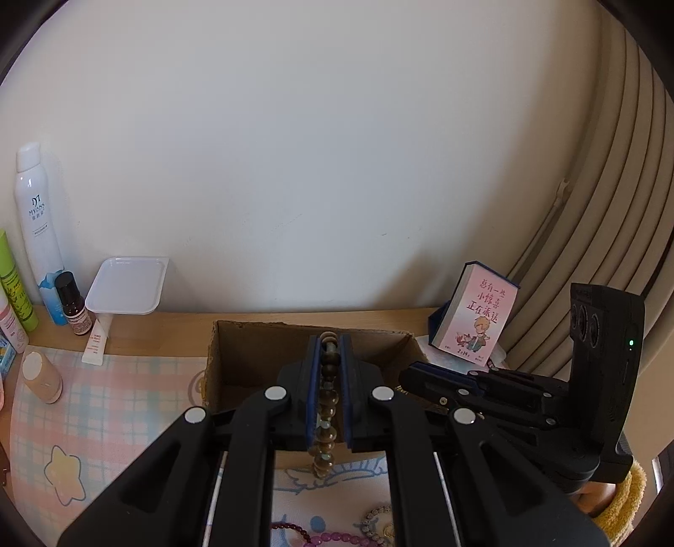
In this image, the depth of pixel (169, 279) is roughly 29.2 cm.
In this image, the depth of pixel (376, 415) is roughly 7.4 cm.
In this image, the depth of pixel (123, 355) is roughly 22.4 cm.
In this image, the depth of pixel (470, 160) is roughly 32.9 cm.
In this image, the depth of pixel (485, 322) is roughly 36.5 cm.
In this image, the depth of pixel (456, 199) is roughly 37.1 cm.
